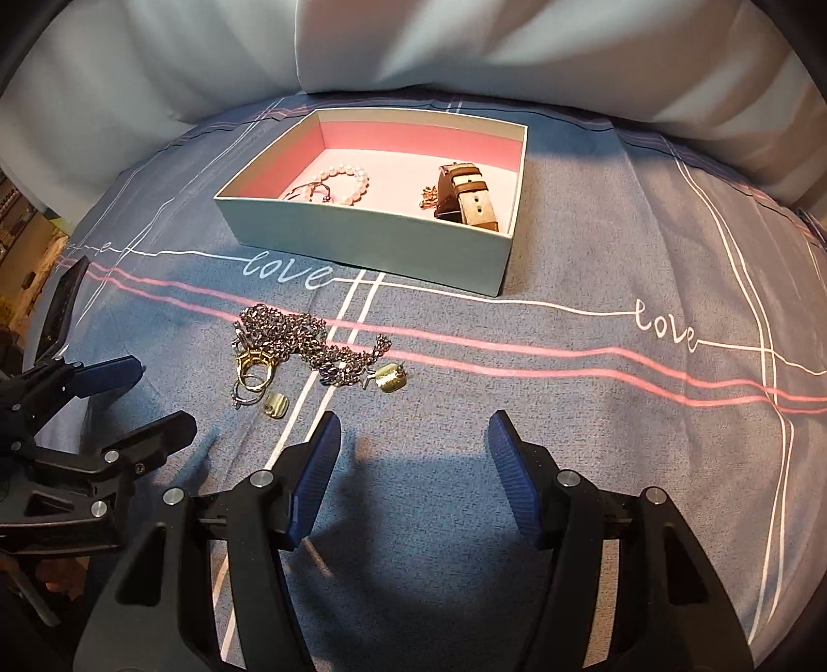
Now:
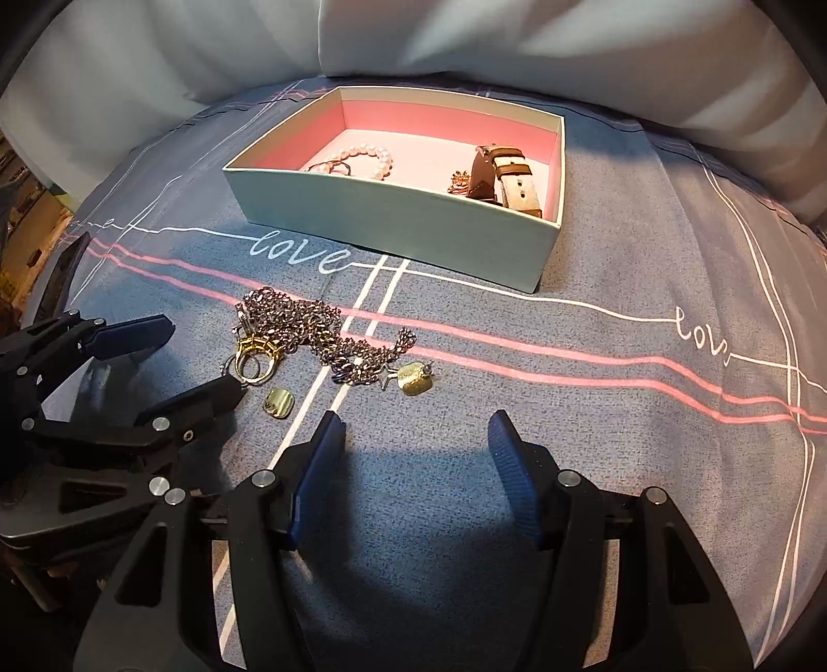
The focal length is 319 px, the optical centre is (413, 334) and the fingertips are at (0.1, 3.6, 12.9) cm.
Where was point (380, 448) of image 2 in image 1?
[362, 439]
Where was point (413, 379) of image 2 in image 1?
[389, 378]
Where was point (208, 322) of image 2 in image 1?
[209, 338]
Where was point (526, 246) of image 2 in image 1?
[484, 256]
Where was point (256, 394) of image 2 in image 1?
[255, 398]
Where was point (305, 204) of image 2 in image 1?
[290, 228]
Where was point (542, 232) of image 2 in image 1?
[497, 243]
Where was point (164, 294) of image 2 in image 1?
[167, 314]
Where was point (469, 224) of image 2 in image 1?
[433, 240]
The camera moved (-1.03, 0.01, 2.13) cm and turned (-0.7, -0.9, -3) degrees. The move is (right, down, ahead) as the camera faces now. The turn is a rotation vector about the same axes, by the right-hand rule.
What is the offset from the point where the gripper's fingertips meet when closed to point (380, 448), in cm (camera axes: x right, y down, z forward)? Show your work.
Same point in image 1: (362, 439)
Lens distortion: too large to triangulate
Depth ≈ 12.1 cm
Right of the camera ≈ -1.3 cm
Down from the camera ≈ 4.6 cm
Offset = (right, down, depth) − fingertips = (-1.3, 4.6, 12.1) − (0.1, 3.6, 12.9) = (-1.4, 1.0, -0.8) cm
Between the fingers? yes
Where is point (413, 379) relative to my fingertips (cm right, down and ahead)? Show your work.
Same point in image 1: (389, 378)
Lens distortion: small
Without the rotation = (389, 378) rotated by (0.7, 0.9, 3) degrees = (392, 373)
Shift in x = 392 − 413 = -21 px
Pixels from centre = 392 − 413 = -21 px
Depth = (focal length × move right − pixels from centre × move ahead) ÷ shift = (319 × (-1.03) − (-21) × 2.13) ÷ (-21) = (-328.57 − (-44.73)) ÷ (-21) = -283.84 ÷ (-21) = 13.5 cm
Right of the camera = (x − centre x) × depth ÷ focal length = (413 − 413) × 13.5 ÷ 319 = 0.0 cm
Down from the camera = (y − centre y) × depth ÷ focal length = (379 − 334) × 13.5 ÷ 319 = 1.9 cm
Offset = (right, down, depth) − fingertips = (0.0, 1.9, 13.5) − (0.1, 3.6, 12.9) = (-0.1, -1.7, 0.6) cm
Between the fingers? maybe
